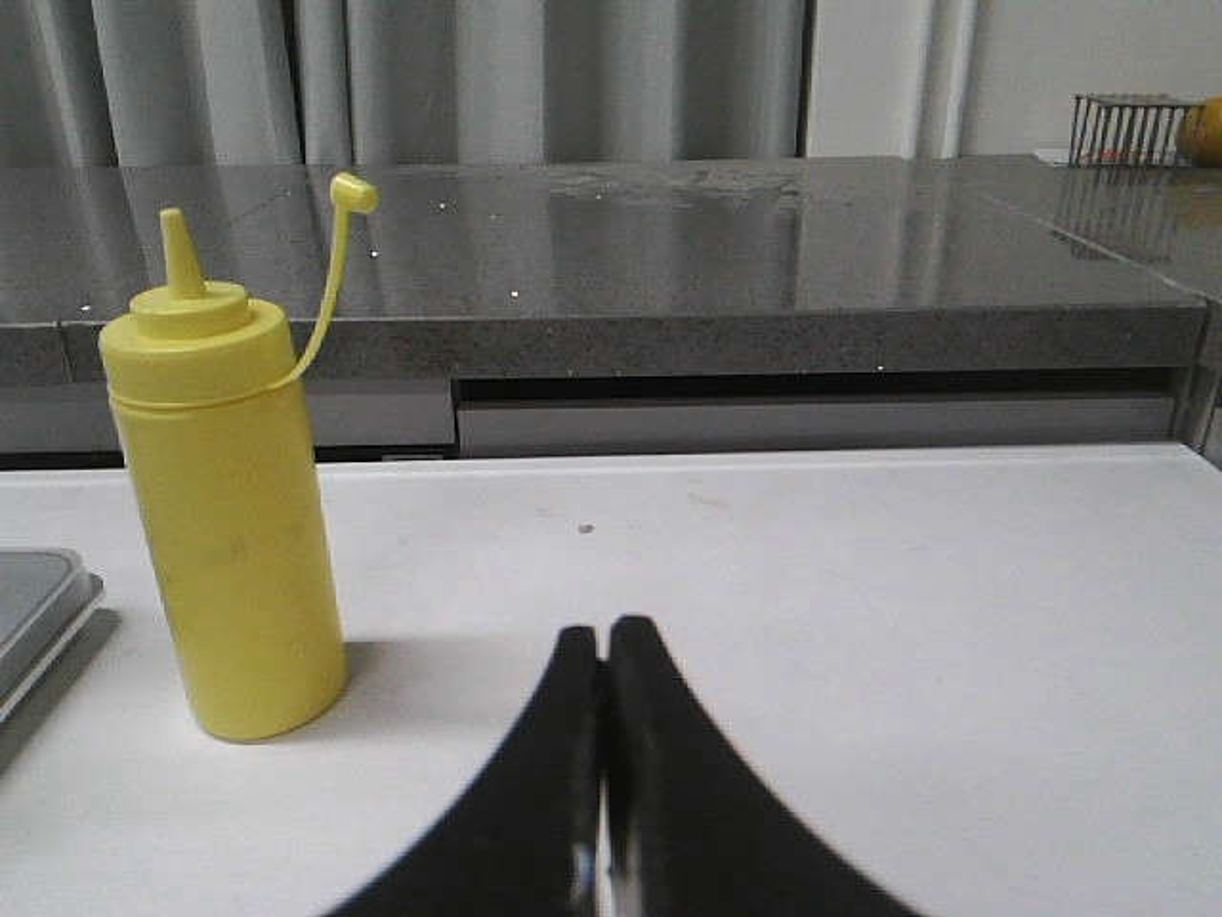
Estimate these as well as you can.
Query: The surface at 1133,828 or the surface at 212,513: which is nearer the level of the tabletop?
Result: surface at 1133,828
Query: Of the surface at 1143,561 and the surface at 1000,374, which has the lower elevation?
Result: surface at 1143,561
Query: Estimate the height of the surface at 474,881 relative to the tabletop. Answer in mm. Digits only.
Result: 206
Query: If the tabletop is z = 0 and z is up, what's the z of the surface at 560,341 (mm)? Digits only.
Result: 80
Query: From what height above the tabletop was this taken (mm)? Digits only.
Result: 260
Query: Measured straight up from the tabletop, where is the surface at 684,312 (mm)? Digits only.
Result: 95
